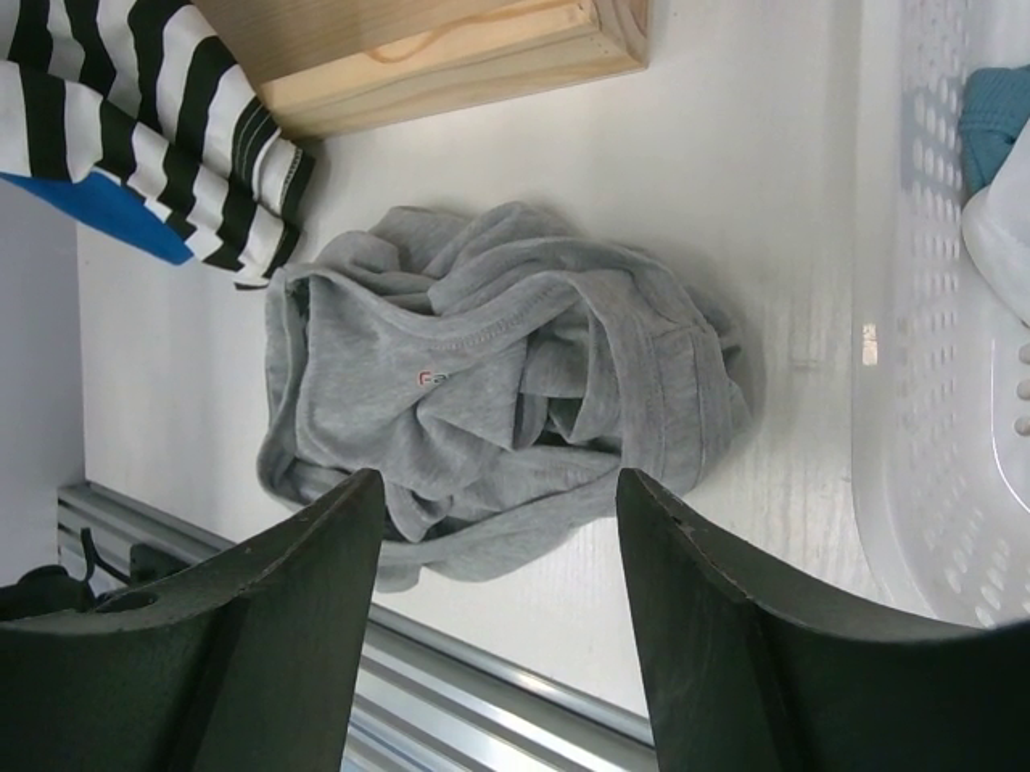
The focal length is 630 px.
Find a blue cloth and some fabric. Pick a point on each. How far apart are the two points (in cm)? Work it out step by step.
Blue cloth: pixel (995, 113), depth ≈ 18.4 cm
Fabric: pixel (494, 361), depth ≈ 26.6 cm
Difference across the image ≈ 16.5 cm
Depth difference = 26.6 − 18.4 = 8.2 cm
Distance = √(difference across the image² + depth difference²) = √(16.5² + 8.2²) = 18.4 cm
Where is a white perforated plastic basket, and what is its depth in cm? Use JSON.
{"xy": [942, 386], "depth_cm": 19.3}
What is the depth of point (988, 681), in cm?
4.0
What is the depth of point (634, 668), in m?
0.302
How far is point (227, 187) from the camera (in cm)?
39.5
